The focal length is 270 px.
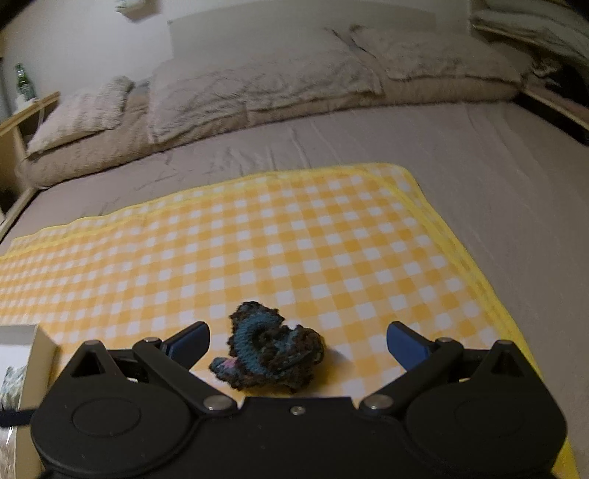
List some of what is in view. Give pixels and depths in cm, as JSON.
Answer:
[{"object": "dark crocheted scrunchie", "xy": [271, 352], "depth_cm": 20.7}]

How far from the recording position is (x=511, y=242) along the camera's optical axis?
0.325 meters

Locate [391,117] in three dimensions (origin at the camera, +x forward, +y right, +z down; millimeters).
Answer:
(670, 255, -386)

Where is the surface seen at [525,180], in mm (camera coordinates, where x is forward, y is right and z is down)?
(427, 488, -163)

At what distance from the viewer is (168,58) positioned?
776mm

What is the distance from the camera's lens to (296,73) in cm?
67.6

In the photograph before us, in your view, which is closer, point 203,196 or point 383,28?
point 203,196

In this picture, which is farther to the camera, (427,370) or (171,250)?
(171,250)

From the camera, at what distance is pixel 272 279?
1.059ft

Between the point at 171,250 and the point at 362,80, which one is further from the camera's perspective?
the point at 362,80

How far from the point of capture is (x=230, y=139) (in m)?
0.653

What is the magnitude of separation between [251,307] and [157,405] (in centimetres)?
20.3

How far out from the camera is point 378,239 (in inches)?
14.01

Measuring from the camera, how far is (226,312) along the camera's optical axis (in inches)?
11.59

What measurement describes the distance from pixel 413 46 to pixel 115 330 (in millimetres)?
1137

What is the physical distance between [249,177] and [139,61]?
2.842 ft

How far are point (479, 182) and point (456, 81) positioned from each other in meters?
0.604

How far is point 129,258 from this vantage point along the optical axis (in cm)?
37.6
